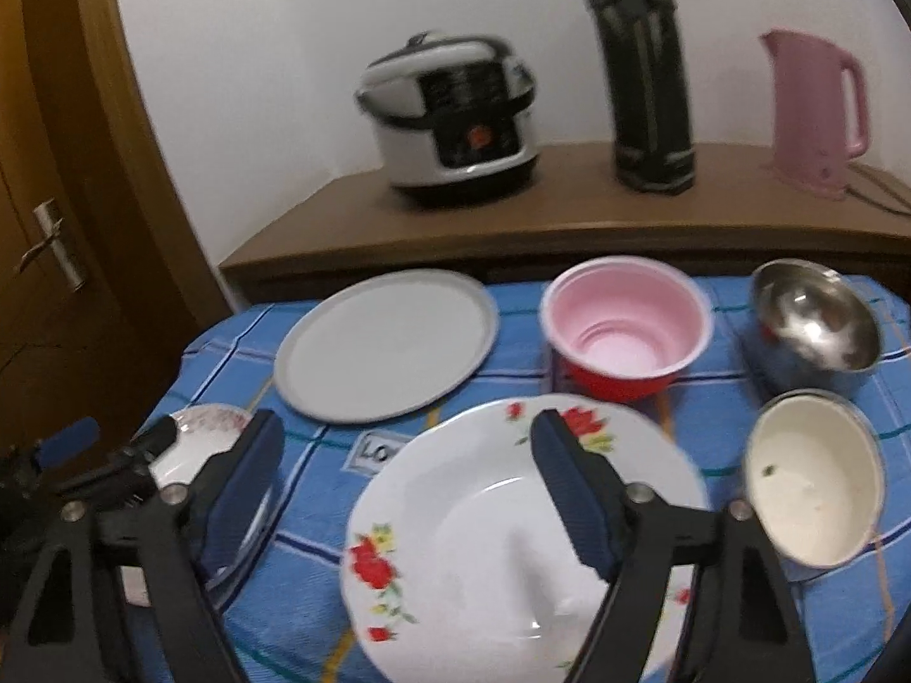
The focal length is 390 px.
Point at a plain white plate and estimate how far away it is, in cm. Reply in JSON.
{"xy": [390, 344], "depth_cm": 34.0}
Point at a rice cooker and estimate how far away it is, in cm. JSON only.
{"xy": [446, 104], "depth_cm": 38.1}
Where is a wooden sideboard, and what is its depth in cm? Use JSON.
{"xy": [372, 244], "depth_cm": 43.0}
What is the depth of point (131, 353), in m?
0.563
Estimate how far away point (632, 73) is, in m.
0.304
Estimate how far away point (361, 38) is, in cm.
62.8
